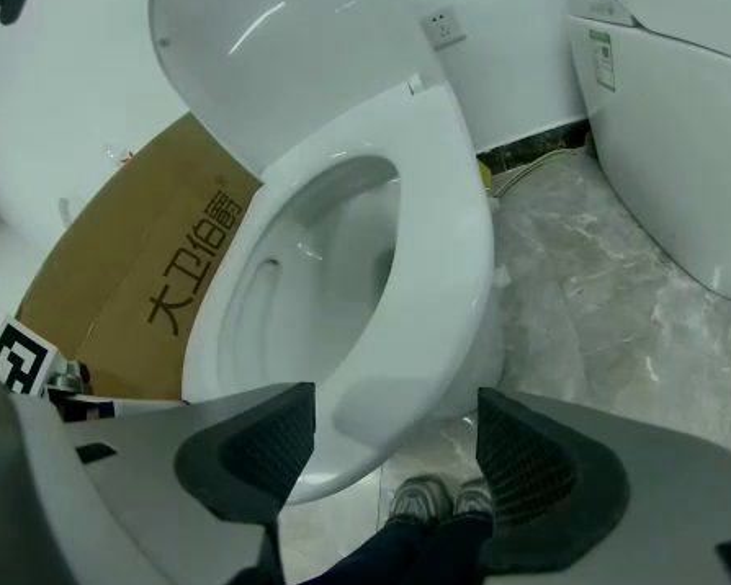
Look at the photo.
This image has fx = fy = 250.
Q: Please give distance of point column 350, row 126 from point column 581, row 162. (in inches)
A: ~26.9 inches.
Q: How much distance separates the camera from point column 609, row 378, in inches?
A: ~12.2 inches.
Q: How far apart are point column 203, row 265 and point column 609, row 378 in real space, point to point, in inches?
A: ~31.8 inches.
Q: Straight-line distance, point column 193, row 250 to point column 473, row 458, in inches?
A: ~26.1 inches.
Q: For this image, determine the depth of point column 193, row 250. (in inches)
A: ~18.2 inches.
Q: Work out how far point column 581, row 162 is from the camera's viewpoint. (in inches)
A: ~19.4 inches.
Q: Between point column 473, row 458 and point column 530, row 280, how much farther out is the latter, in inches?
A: ~4.2 inches.
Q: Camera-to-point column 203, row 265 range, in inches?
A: ~18.7 inches.
